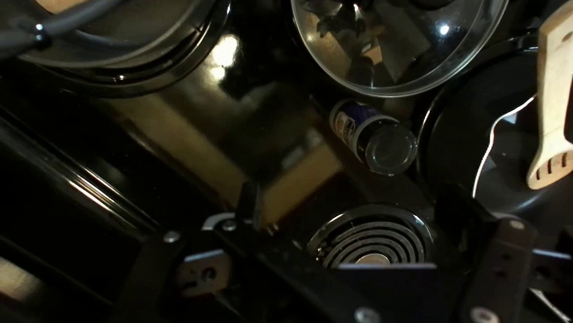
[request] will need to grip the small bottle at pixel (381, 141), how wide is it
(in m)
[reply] approx. 0.040 m
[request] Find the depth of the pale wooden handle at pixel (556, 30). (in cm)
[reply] approx. 19.4 cm
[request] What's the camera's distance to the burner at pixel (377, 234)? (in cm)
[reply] approx. 41.8 cm
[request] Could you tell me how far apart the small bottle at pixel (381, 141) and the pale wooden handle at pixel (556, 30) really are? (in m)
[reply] approx. 0.121 m
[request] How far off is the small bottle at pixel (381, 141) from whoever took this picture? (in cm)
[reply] approx. 25.2 cm
